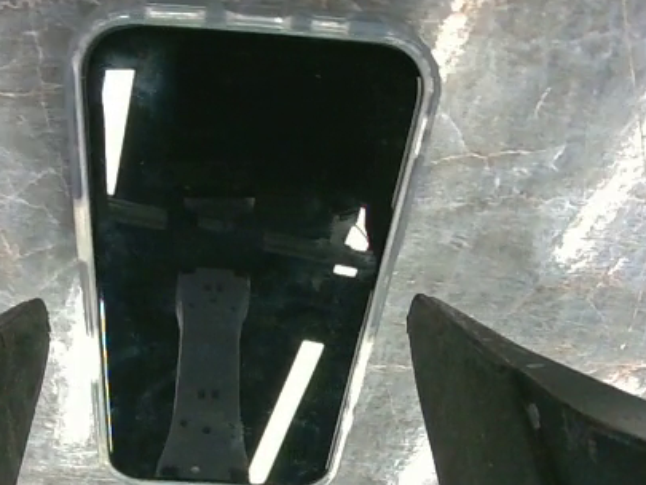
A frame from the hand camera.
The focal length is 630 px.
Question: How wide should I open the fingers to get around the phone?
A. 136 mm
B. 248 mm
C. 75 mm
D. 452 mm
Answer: C

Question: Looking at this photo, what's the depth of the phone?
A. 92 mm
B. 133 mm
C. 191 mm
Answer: B

